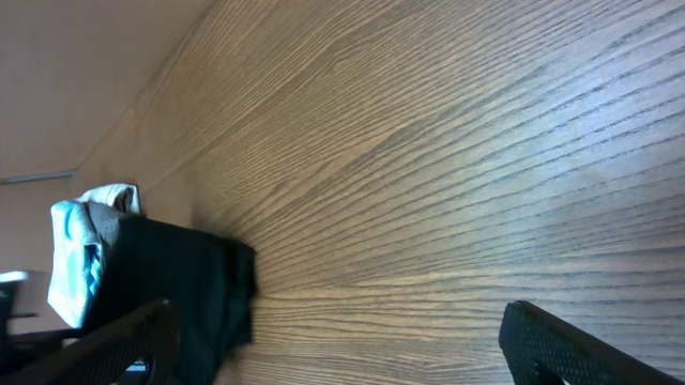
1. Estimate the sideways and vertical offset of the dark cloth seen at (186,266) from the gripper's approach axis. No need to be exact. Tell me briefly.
It's 19 centimeters to the left and 19 centimeters down.
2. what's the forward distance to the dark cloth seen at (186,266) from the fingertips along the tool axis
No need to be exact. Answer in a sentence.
The dark cloth seen at (186,266) lies ahead of the gripper tips, along the gripper axis, by 27 centimeters.
